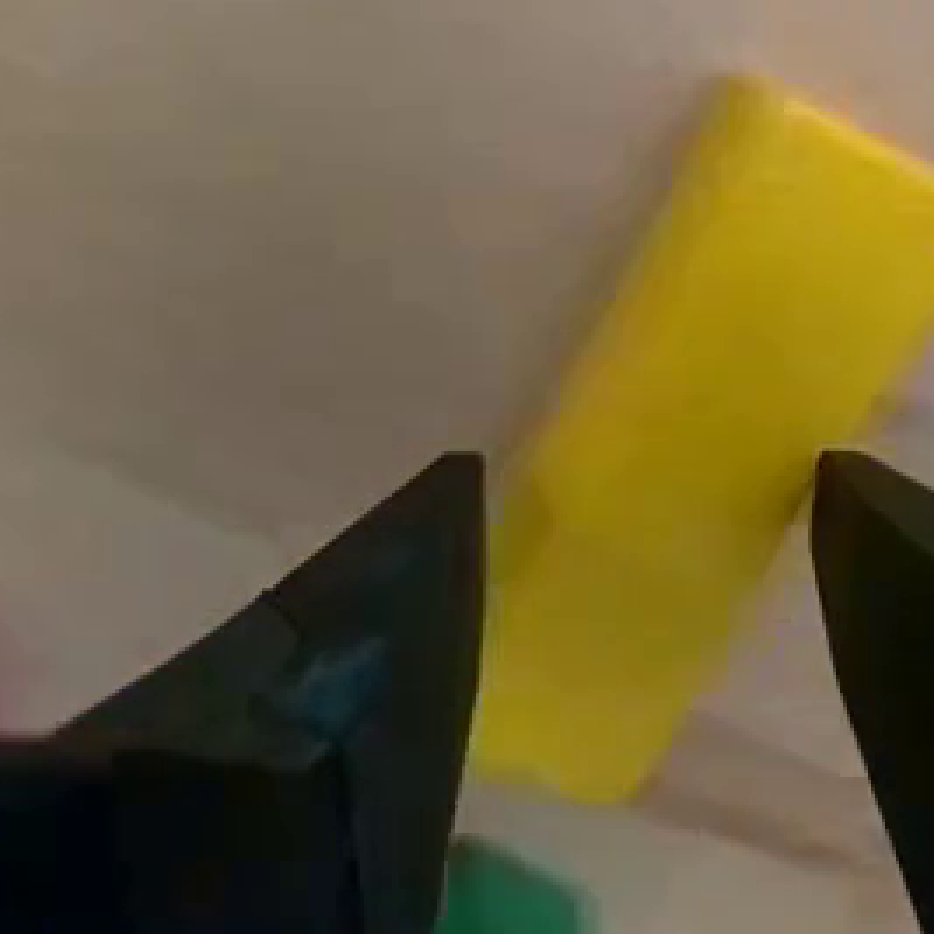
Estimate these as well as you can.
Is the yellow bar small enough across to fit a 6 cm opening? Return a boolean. true
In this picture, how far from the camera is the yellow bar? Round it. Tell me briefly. That's 10 cm.
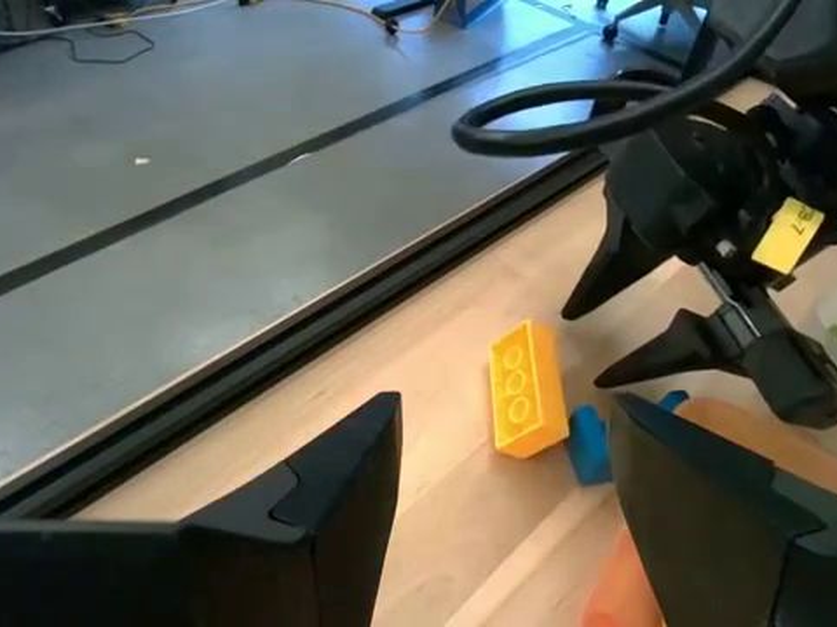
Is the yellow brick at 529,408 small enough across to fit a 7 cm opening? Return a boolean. true
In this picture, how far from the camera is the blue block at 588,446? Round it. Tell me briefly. That's 27 cm.
